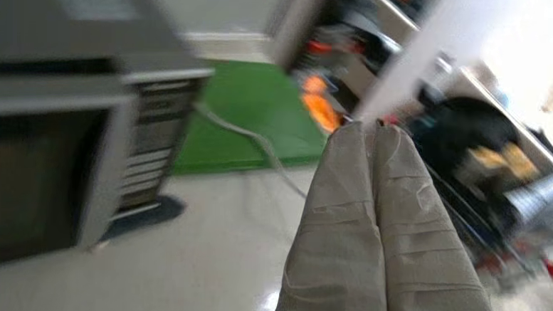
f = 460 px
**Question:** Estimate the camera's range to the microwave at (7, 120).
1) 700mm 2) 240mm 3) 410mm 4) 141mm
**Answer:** 3

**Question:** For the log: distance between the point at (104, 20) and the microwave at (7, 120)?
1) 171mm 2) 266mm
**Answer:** 1

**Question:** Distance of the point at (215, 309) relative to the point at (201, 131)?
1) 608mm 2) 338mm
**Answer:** 2

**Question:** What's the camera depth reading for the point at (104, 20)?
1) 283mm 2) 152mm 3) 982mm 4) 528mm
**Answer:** 4

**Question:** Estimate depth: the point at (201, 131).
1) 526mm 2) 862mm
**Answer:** 2

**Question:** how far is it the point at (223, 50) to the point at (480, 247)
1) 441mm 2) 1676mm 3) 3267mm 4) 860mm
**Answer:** 4

